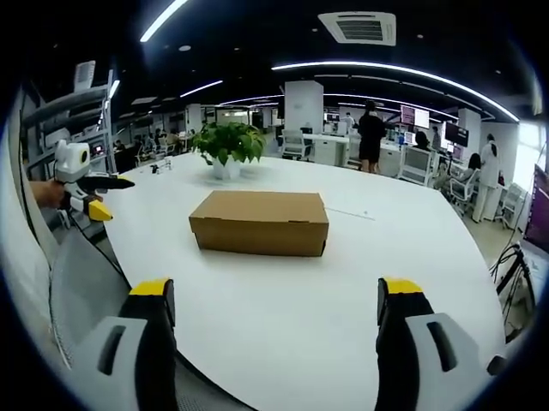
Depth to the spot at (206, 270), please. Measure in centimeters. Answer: Around 34.2cm.
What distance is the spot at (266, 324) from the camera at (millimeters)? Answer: Around 234mm.
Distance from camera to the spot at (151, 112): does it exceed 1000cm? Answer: No.
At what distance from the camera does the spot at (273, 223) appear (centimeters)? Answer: Around 35.2cm.
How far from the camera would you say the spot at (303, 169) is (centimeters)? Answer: Around 103.6cm.
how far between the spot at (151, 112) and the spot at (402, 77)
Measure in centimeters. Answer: Around 807.8cm.
